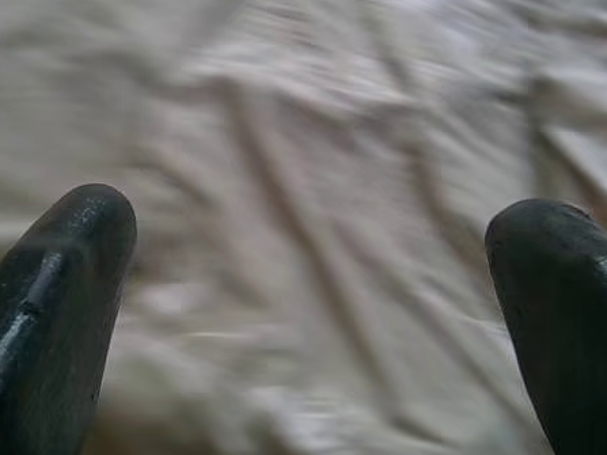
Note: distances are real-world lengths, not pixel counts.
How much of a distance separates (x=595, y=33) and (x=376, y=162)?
0.883 feet

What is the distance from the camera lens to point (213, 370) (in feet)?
0.969

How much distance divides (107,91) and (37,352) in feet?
1.042

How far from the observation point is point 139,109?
1.137ft

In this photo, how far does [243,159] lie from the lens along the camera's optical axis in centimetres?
36.3

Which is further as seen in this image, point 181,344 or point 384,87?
point 384,87

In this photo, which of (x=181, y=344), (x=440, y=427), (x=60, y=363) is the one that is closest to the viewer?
(x=60, y=363)

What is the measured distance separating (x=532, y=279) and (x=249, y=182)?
11.12 inches

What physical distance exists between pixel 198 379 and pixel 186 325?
0.099 feet

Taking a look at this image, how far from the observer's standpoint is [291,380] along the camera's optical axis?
12.23 inches

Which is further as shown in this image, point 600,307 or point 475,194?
point 475,194

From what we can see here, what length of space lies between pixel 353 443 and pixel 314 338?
61 millimetres

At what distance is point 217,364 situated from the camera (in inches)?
11.73

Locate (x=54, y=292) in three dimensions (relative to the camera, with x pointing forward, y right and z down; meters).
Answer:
(0.066, -0.031, 0.008)

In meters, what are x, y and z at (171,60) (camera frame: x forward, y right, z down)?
(0.373, -0.093, -0.118)

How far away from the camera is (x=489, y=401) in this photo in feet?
1.177

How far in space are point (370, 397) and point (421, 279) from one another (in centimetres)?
9.4

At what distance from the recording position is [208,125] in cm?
36.2

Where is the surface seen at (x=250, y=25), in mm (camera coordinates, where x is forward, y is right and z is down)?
(425, -43, -162)

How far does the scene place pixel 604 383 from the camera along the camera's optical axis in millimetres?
71

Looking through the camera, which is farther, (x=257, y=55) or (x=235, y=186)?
(x=257, y=55)

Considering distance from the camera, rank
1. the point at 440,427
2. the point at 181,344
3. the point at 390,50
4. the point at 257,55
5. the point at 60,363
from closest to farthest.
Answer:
the point at 60,363 → the point at 181,344 → the point at 440,427 → the point at 257,55 → the point at 390,50

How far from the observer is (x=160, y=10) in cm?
39.0
